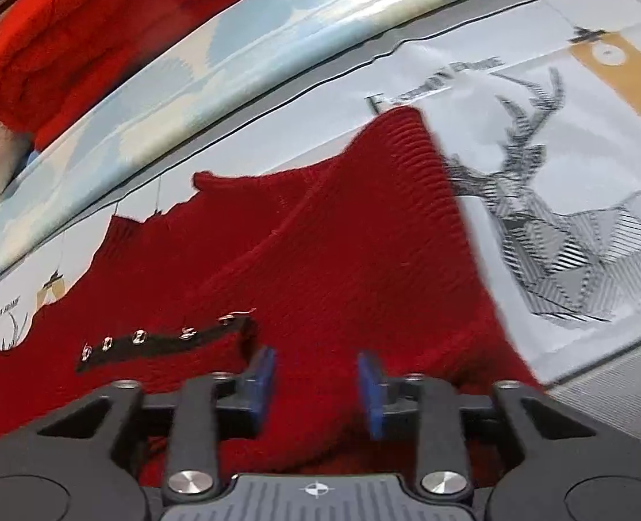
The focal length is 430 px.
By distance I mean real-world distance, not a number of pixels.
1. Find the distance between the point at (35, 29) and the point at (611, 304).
75.5 centimetres
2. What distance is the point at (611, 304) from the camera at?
19.0 centimetres
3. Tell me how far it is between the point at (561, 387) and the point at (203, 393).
17.7 centimetres
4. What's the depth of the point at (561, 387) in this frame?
18.4 centimetres
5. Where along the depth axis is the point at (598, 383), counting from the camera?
17.6 centimetres
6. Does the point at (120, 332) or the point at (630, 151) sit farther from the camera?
the point at (120, 332)
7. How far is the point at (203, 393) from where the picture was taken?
8.8 centimetres
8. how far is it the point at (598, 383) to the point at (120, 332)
33.7 centimetres
